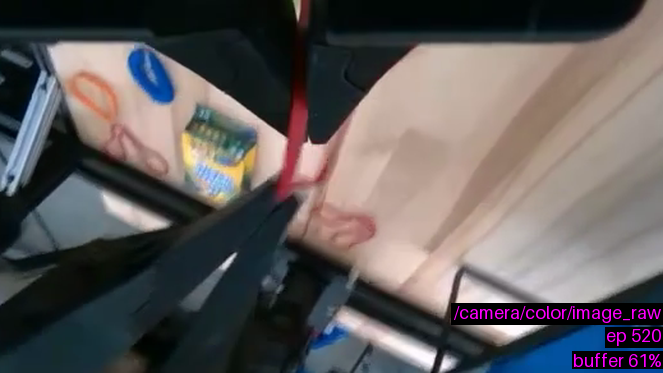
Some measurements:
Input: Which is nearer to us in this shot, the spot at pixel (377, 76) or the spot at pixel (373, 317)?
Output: The spot at pixel (377, 76)
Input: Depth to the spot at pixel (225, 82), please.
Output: 0.072 meters
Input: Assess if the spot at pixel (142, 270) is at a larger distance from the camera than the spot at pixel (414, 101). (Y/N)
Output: N
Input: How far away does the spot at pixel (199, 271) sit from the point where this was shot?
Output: 0.103 meters
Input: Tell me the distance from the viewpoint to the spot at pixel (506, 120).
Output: 0.303 meters
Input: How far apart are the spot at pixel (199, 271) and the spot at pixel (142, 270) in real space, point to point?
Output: 0.014 meters
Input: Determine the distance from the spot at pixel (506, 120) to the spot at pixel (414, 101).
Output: 0.070 meters
